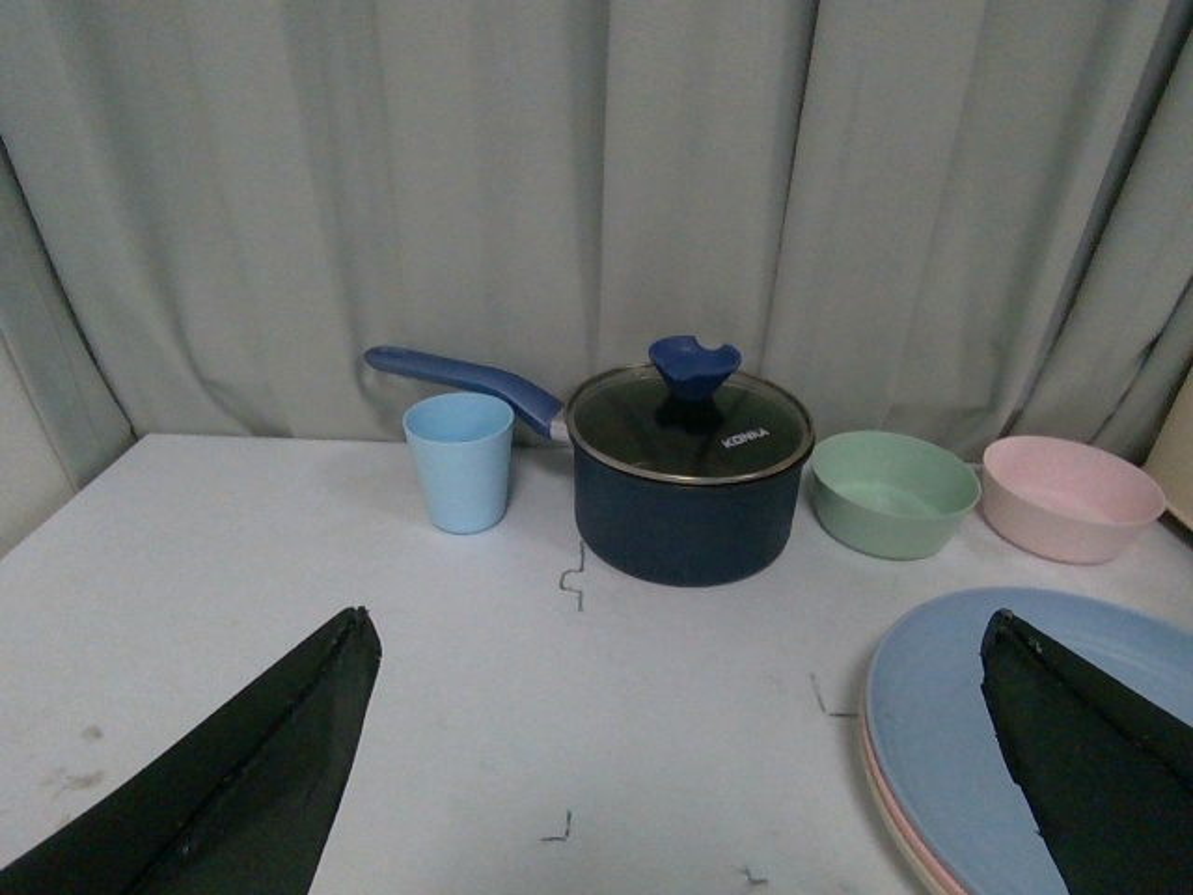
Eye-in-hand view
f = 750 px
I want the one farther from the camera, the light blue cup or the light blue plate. light blue cup
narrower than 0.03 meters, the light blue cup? No
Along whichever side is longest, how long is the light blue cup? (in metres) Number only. 0.104
